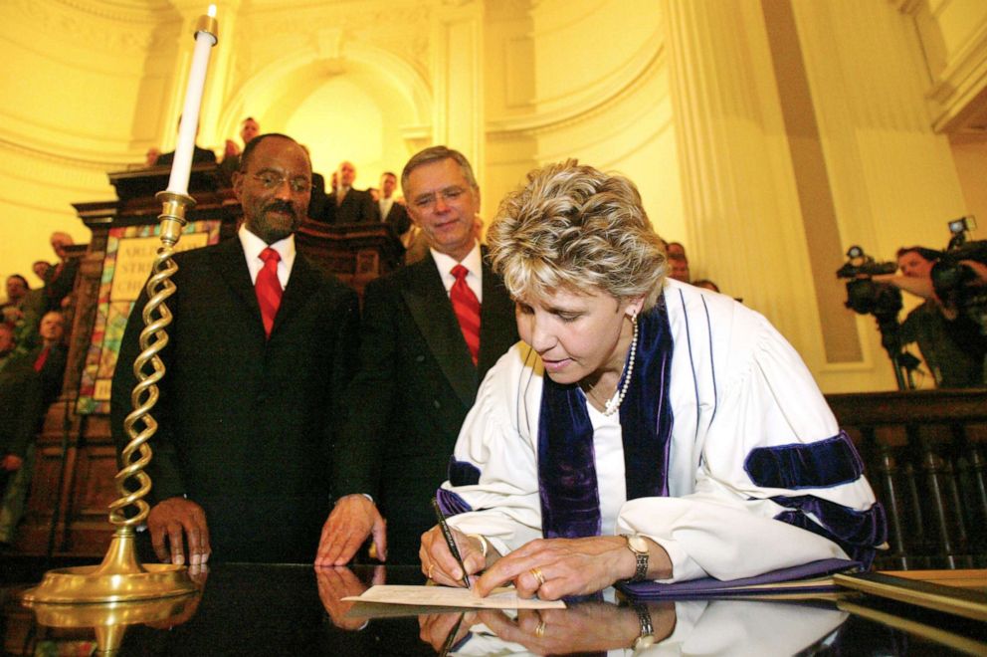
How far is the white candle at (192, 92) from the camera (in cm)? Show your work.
Endpoints: (212, 4), (179, 196)
Physical size: about 37.0 cm
Apparent size = sqrt((212 - 179)^2 + (196 - 4)^2) = 195 px
Focal length: about 620 px
Depth = focal length * physical size / apparent size = 620 * 37.0 / 195 = 117.6 cm
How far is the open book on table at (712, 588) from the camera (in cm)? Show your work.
Endpoints: (627, 597), (865, 568)
Physical size: about 38.1 cm
Apparent size = sqrt((865 - 627)^2 + (597 - 568)^2) = 240 px
Depth = focal length * physical size / apparent size = 620 * 38.1 / 240 = 98.4 cm
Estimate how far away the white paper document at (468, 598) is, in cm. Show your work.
Endpoints: (346, 597), (566, 605)
Physical size: about 31.4 cm
Apparent size = sqrt((566 - 346)^2 + (605 - 597)^2) = 220 px
Depth = focal length * physical size / apparent size = 620 * 31.4 / 220 = 88.5 cm
